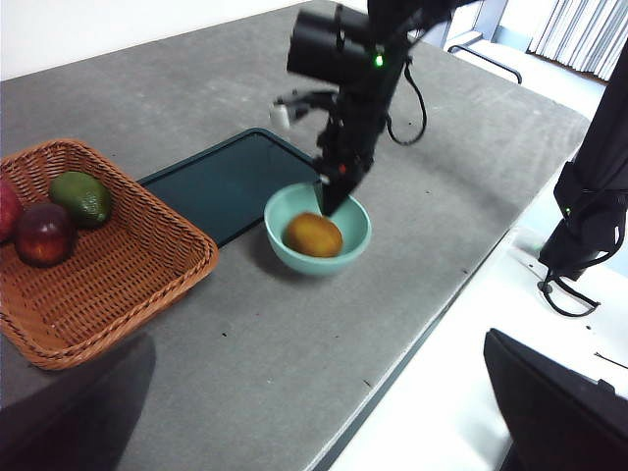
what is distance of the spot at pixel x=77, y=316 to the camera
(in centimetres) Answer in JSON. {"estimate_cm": 45.8}
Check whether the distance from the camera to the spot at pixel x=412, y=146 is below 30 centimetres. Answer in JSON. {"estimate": false}
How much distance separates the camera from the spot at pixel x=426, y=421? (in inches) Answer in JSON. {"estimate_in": 17.4}
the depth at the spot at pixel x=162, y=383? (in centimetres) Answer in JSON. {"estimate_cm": 43.0}
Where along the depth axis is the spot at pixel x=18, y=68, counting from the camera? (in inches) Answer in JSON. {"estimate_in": 29.9}
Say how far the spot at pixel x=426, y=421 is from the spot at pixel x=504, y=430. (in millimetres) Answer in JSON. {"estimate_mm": 77}
